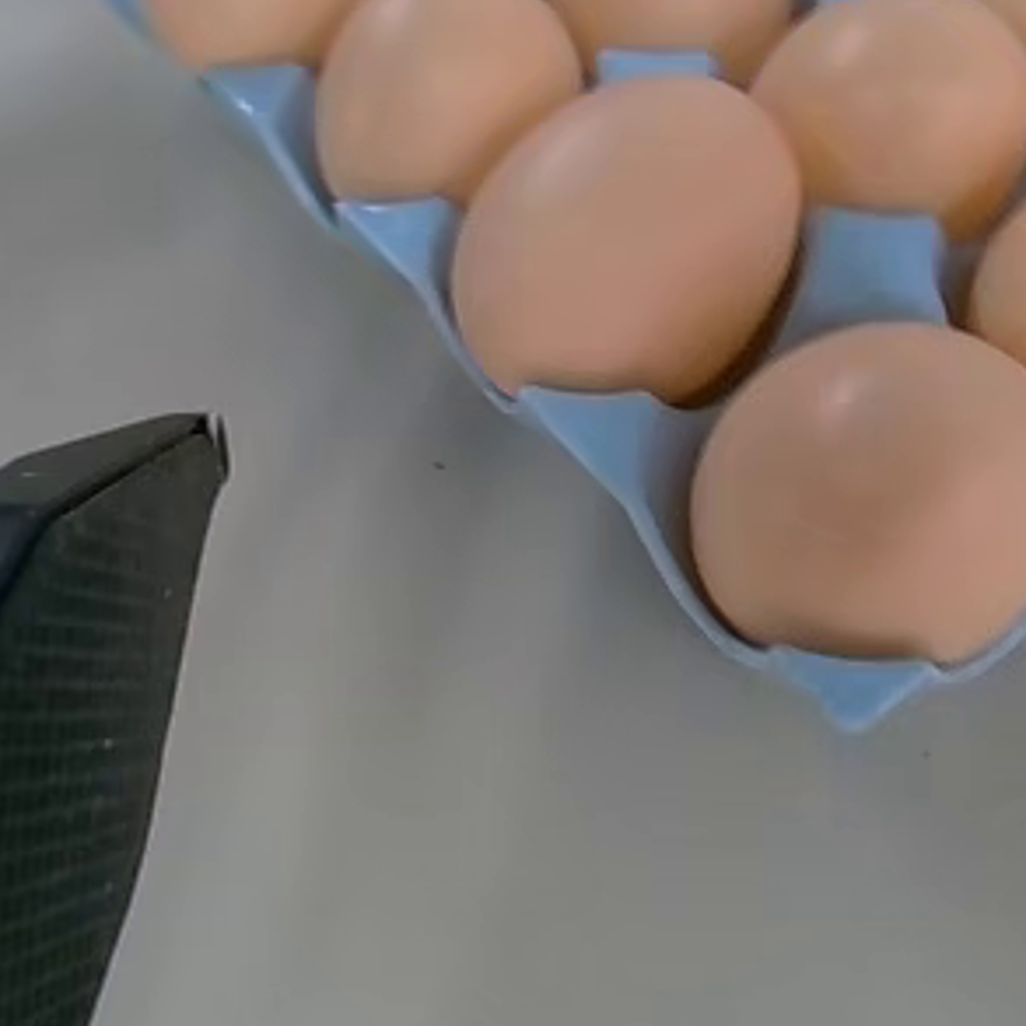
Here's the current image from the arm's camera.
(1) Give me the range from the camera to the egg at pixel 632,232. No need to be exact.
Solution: 7 inches
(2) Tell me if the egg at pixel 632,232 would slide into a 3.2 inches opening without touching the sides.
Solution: Yep
